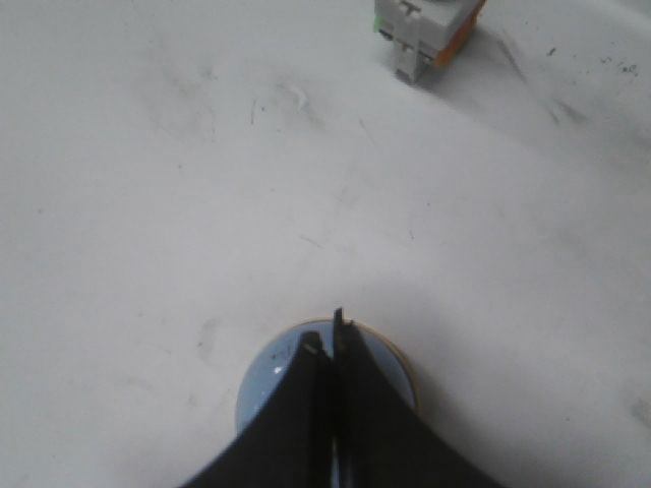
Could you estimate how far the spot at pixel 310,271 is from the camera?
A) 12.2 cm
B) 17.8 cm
B) 17.8 cm
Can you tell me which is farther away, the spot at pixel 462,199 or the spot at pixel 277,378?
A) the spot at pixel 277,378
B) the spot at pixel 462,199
B) the spot at pixel 462,199
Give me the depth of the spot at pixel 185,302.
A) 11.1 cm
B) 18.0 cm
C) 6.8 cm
B) 18.0 cm
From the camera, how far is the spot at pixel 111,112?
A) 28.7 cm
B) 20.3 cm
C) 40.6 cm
B) 20.3 cm
